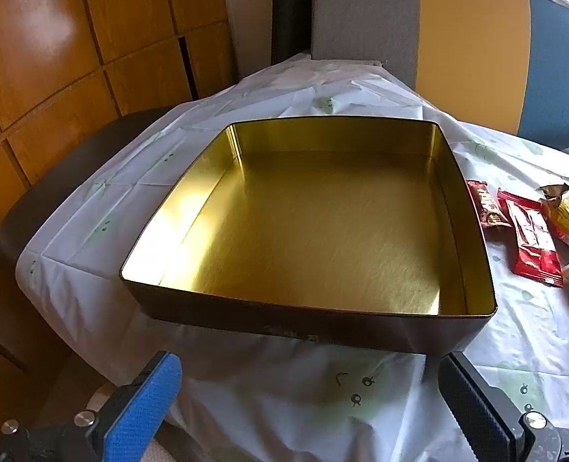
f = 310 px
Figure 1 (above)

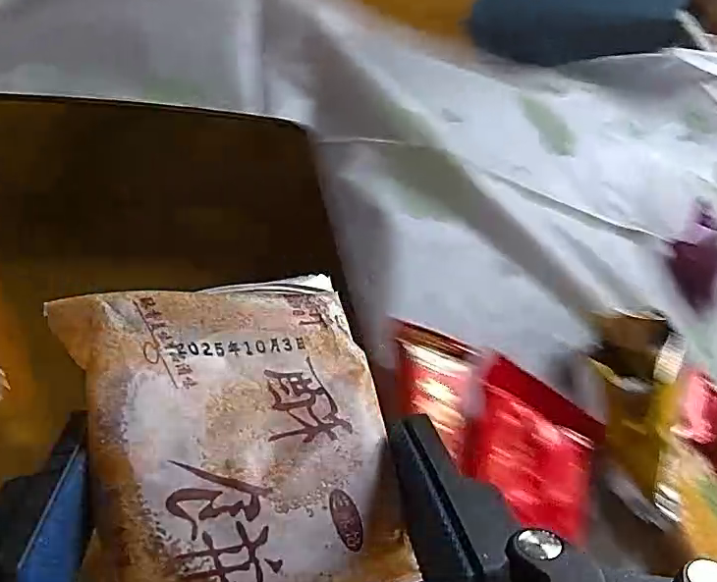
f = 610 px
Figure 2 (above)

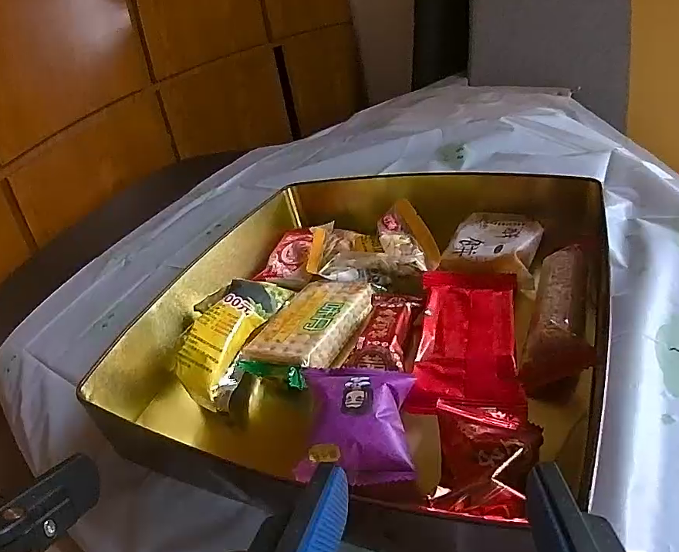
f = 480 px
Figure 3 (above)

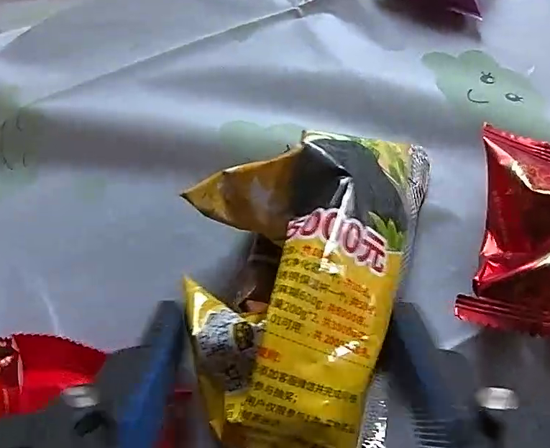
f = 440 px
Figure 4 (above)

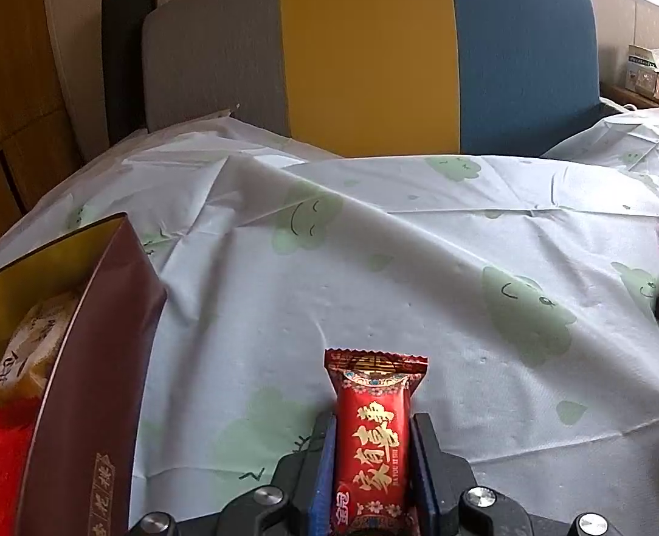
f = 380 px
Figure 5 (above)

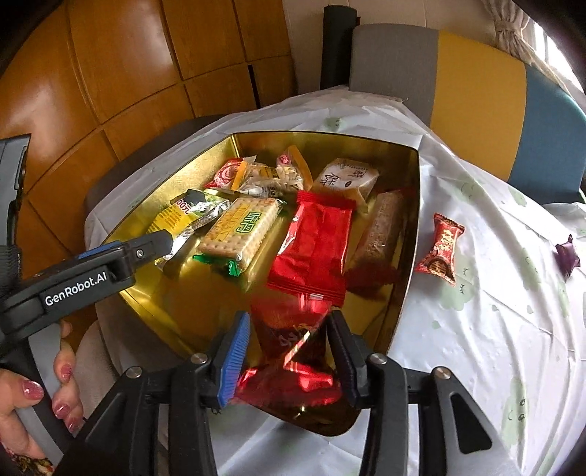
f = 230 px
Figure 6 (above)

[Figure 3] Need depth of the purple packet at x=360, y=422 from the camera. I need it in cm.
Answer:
Approximately 19.7 centimeters
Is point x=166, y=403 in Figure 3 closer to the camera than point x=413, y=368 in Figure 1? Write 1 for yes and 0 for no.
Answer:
0
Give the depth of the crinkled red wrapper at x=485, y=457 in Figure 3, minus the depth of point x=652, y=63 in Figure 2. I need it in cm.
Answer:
-66.0 centimeters
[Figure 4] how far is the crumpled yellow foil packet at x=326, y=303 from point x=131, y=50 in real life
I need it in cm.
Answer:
Approximately 17.4 centimeters
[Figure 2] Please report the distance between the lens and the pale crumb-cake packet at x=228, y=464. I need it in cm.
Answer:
Approximately 10.0 centimeters
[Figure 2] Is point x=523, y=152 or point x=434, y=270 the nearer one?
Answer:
Point x=434, y=270
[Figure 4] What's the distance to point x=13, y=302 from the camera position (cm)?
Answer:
Approximately 15.1 centimeters
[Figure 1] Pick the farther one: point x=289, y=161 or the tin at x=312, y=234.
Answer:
Point x=289, y=161
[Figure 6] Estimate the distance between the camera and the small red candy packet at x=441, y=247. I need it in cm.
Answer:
Approximately 16.3 centimeters
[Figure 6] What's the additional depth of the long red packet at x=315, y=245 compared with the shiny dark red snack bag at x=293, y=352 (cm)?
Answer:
Approximately 9.8 centimeters
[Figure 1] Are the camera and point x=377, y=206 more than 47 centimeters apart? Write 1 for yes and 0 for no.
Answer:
0
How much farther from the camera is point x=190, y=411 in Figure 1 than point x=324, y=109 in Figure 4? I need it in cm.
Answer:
2.7 centimeters
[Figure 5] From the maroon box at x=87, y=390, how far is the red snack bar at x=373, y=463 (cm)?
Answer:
Approximately 9.8 centimeters
